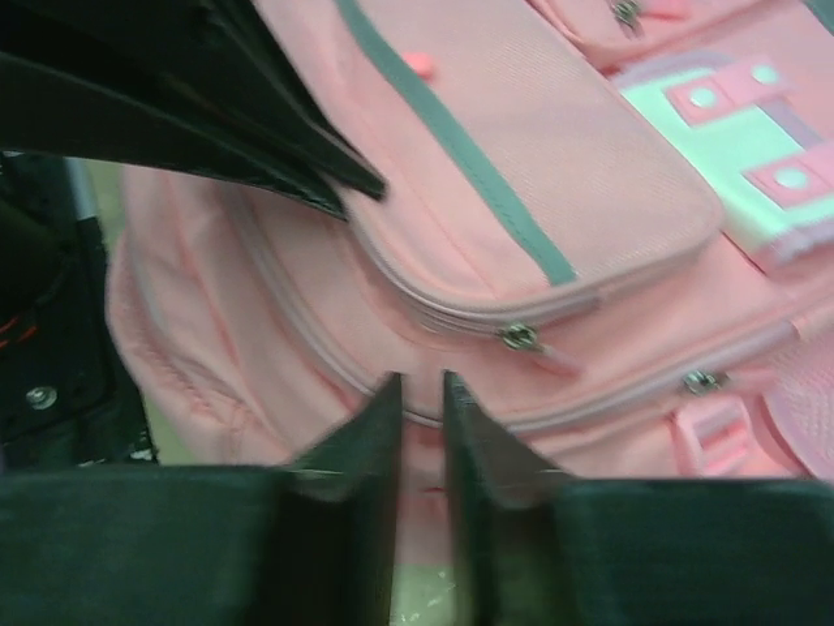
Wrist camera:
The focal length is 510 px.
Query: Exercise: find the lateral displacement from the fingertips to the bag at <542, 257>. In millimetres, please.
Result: 38 millimetres to the right
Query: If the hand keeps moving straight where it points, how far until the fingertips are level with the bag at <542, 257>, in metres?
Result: around 0.039 metres
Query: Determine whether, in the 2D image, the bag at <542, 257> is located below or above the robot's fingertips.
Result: above
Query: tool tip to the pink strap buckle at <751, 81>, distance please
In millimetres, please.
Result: around 226 millimetres
